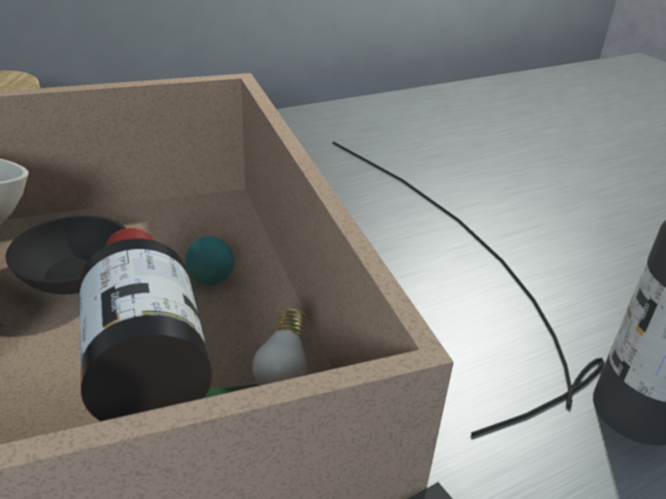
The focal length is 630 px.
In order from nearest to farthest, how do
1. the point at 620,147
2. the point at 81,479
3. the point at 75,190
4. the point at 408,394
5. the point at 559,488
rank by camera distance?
the point at 81,479
the point at 408,394
the point at 559,488
the point at 75,190
the point at 620,147

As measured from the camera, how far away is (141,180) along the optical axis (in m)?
0.61

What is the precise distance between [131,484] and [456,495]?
0.641ft

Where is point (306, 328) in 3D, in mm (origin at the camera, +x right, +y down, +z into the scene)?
(-20, 60, 480)

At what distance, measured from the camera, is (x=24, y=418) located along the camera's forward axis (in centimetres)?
39.8

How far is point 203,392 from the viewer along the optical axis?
12.19 inches

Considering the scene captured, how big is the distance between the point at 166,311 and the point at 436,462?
0.20 m

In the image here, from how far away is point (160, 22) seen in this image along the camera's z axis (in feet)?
2.61

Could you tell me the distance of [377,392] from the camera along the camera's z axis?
0.935 feet

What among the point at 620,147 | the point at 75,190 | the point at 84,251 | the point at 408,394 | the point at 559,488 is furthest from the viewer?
the point at 620,147

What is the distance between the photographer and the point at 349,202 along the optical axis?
644 millimetres

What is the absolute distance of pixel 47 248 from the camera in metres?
0.53

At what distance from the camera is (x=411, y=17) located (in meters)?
0.97

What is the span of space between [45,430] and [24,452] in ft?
0.55

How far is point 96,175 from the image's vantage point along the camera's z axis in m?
0.59

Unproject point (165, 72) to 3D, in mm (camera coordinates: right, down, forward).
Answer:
(-222, -234, 833)

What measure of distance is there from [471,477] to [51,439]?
0.802 feet

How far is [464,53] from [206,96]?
60.9cm

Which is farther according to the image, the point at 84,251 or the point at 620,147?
the point at 620,147

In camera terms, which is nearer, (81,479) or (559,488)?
(81,479)

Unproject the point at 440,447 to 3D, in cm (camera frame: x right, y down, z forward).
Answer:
(6.8, 12.5, 39.8)

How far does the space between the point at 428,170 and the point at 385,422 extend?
1.490 ft
